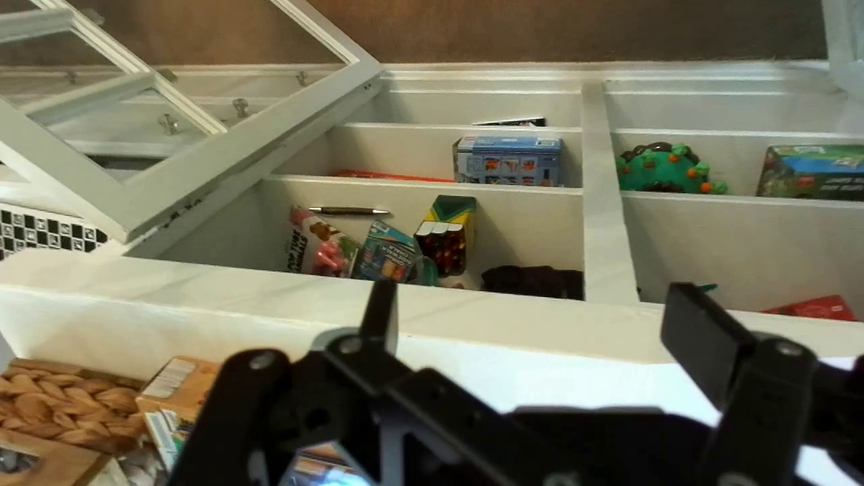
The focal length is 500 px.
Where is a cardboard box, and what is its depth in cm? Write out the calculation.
Pixel: (517, 160)
Edge pixels: (454, 158), (560, 162)
Span in the image = sqrt((560 - 454)**2 + (162 - 158)**2) = 106 px
Physical span ~ 19.7 cm
Distance from the camera = focal length * physical span / span in the image = 500 * 19.7 / 106 = 92.9 cm
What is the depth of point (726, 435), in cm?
7.9
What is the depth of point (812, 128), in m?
1.083
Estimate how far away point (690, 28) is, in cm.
117.1
